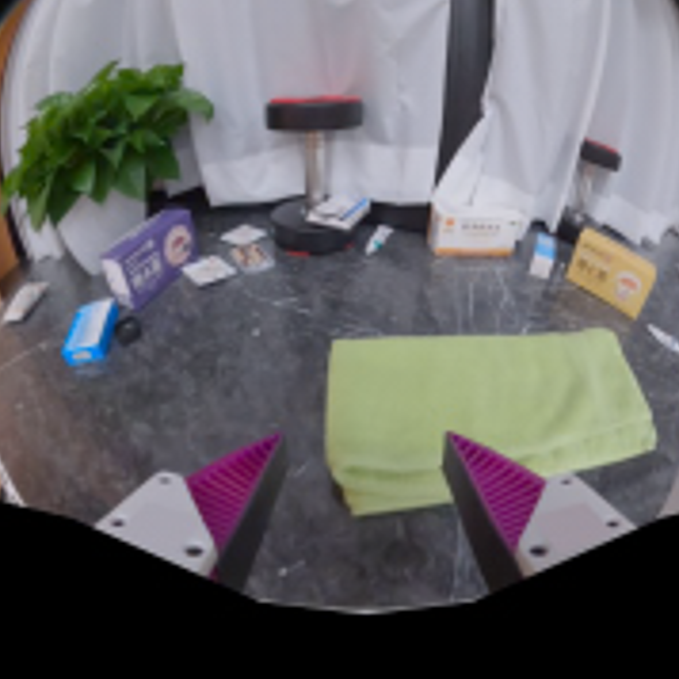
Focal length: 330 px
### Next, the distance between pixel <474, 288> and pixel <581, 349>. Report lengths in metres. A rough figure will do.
0.20 meters

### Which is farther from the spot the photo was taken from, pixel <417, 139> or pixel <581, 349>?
pixel <417, 139>

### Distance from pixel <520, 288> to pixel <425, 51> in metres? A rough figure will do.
0.43 meters

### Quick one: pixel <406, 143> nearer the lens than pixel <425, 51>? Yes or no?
no

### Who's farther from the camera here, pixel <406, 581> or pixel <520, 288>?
pixel <520, 288>

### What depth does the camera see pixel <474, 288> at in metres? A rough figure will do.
0.49 meters

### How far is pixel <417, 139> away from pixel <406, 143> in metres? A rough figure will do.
0.02 meters

